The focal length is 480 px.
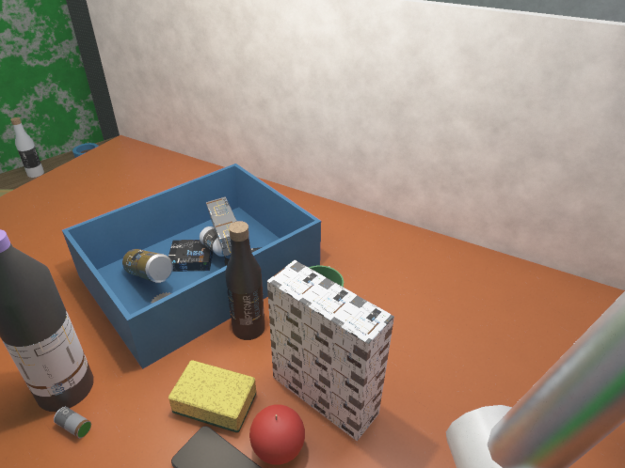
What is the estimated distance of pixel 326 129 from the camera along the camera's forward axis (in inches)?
44.18

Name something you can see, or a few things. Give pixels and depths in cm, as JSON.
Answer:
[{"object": "bottle", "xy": [244, 286], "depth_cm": 78.7}, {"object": "battery", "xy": [72, 422], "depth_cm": 71.2}, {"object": "can", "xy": [148, 265], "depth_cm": 87.7}]

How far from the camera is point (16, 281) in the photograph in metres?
0.612

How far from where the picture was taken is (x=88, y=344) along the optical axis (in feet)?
2.808

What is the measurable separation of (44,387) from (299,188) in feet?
2.441

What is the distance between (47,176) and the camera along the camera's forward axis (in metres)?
1.306

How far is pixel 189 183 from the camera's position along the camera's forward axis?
1.058 metres

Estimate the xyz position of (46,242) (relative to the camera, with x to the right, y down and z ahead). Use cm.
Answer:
(-59.8, 2.0, 107.9)

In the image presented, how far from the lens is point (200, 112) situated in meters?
1.290

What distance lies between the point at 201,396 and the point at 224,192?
53.2 centimetres

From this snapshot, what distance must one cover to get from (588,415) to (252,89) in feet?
3.179

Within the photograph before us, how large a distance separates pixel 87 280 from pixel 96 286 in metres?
0.084

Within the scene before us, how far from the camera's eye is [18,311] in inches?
24.46

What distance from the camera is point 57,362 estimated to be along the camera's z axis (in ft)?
2.296

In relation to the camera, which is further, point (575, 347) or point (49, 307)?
point (49, 307)

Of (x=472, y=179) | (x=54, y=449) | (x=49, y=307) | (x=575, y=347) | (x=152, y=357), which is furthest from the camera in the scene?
(x=472, y=179)

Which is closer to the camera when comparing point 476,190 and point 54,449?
point 54,449

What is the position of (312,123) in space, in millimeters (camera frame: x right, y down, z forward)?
(-1, -261, 1133)
